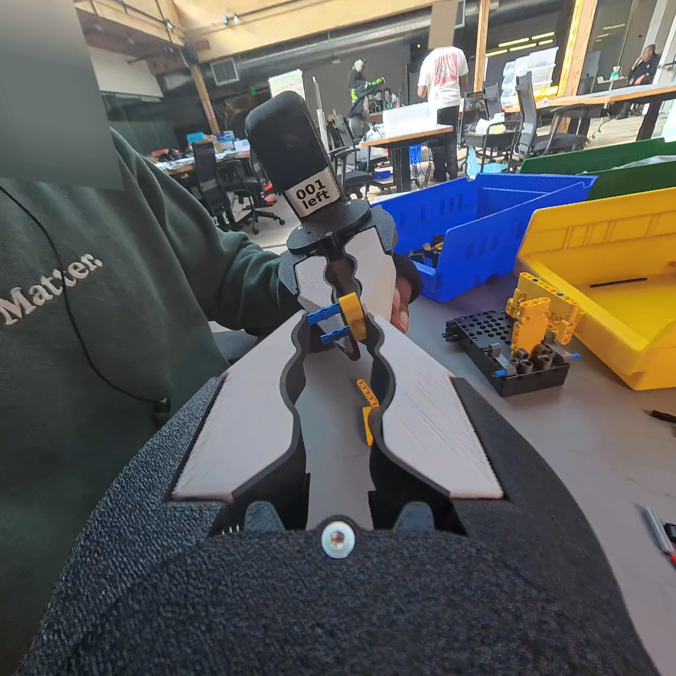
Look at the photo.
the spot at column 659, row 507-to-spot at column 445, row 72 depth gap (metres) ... 2.48
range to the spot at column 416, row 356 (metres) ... 0.10
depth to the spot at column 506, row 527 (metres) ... 0.06
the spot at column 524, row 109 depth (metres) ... 2.79
